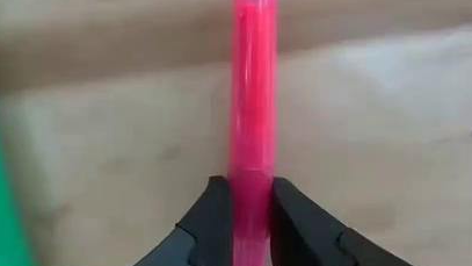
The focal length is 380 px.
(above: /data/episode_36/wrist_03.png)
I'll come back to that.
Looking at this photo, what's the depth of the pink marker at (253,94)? Maybe 92 millimeters.
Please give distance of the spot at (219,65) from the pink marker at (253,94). It's about 21 millimeters.
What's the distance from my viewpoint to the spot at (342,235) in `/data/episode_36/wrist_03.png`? That's 73 millimeters.
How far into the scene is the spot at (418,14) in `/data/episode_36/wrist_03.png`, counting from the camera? The spot at (418,14) in `/data/episode_36/wrist_03.png` sits about 109 millimeters away.
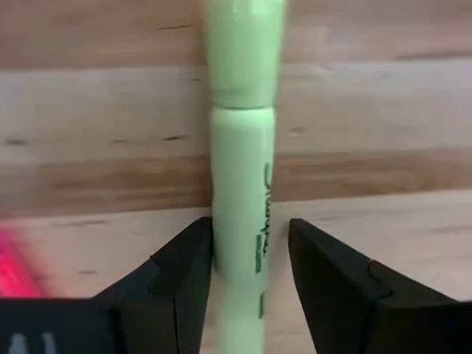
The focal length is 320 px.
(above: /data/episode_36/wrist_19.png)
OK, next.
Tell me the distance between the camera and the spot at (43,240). About 99 millimeters.
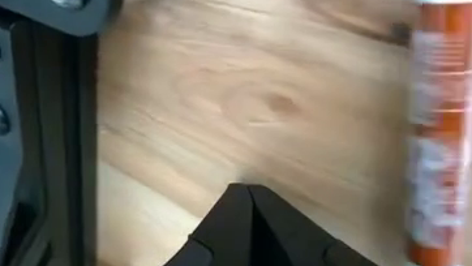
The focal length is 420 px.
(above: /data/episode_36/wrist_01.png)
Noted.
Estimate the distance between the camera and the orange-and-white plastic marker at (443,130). I'd say 77 millimeters.
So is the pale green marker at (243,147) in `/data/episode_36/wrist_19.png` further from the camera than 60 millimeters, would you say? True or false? True.
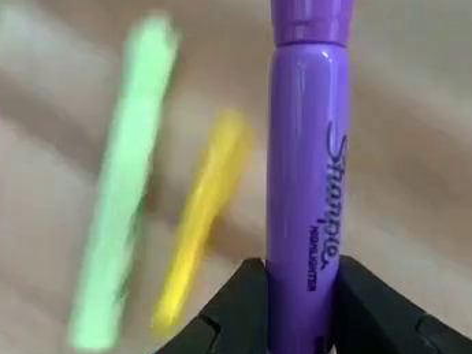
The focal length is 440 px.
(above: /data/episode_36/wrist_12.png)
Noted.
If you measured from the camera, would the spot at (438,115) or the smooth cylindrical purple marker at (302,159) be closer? Closer: the smooth cylindrical purple marker at (302,159)
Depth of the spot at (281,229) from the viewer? The camera is 95 millimeters from the spot at (281,229).
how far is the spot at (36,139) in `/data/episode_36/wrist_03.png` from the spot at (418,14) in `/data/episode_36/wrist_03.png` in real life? It comes to 118 millimeters.
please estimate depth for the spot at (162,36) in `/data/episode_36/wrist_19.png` Roughly 77 millimeters.
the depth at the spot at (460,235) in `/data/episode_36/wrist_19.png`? 118 millimeters, roughly.
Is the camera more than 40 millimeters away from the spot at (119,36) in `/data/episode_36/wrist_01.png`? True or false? True.
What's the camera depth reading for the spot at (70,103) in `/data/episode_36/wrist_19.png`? Roughly 82 millimeters from the viewpoint.
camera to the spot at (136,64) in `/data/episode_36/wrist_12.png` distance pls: Estimated at 162 millimeters.
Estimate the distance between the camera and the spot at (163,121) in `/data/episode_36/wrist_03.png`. It's about 111 millimeters away.
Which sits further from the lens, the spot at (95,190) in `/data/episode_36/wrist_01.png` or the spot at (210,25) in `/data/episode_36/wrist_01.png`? The spot at (95,190) in `/data/episode_36/wrist_01.png` sits farther back.
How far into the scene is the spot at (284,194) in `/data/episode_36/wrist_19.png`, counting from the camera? It's about 101 millimeters away.
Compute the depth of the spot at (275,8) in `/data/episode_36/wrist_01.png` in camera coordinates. Looks like 86 millimeters.
